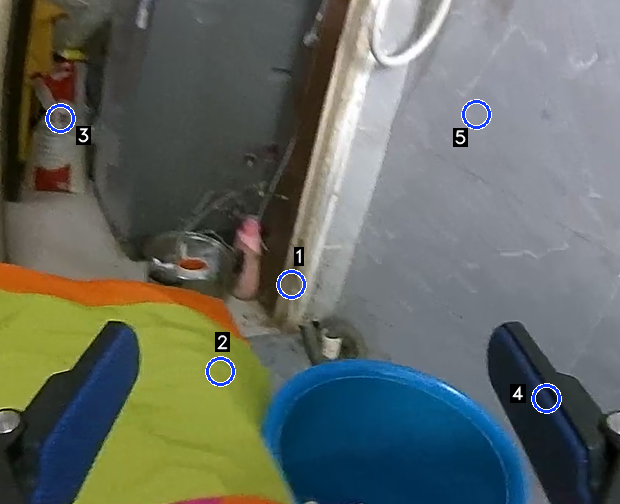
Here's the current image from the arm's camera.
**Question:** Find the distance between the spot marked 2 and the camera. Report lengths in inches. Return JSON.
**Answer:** {"value_in": 14.5}

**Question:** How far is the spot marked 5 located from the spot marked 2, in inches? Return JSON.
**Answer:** {"value_in": 26.6}

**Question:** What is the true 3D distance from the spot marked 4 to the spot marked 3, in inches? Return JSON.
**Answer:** {"value_in": 66.0}

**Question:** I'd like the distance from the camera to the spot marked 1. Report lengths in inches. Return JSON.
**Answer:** {"value_in": 44.9}

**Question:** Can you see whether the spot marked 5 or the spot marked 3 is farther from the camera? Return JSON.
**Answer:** {"value": "spot marked 3"}

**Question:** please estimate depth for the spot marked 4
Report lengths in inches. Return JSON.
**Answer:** {"value_in": 3.2}

